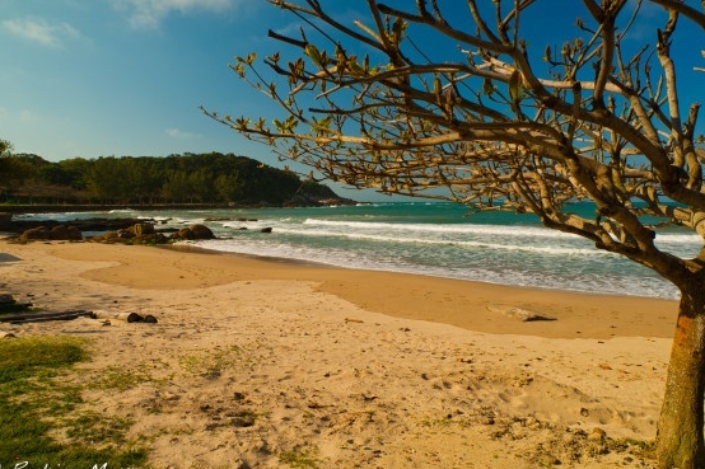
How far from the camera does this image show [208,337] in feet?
23.9

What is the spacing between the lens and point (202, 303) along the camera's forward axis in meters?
10.7

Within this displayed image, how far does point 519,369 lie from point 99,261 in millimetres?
18510

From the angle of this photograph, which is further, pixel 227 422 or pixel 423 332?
pixel 423 332

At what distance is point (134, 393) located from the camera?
453cm

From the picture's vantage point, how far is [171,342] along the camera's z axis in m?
6.75

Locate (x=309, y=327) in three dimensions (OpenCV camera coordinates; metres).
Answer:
(-0.84, 1.83, 8.73)

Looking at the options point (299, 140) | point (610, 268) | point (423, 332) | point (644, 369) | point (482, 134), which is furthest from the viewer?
point (610, 268)

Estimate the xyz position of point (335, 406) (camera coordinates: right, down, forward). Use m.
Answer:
(-0.19, 1.86, 4.82)

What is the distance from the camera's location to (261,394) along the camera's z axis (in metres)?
4.97

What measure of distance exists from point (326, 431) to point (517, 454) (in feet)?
5.63

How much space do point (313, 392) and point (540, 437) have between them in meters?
2.44

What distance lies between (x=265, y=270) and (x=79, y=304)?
917 cm

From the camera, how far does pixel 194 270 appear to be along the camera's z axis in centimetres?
1755

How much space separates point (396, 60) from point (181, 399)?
13.0 ft

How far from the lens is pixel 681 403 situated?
3.67 metres

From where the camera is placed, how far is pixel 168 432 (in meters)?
3.80

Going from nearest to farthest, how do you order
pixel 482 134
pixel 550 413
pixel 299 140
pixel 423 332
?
pixel 482 134
pixel 299 140
pixel 550 413
pixel 423 332

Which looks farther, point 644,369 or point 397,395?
point 644,369

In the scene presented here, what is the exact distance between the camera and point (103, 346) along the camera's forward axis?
20.1 feet

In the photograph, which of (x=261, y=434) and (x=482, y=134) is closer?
(x=482, y=134)

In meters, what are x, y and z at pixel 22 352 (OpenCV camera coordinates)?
(-4.04, 1.45, 5.40)

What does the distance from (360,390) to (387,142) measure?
3279 millimetres
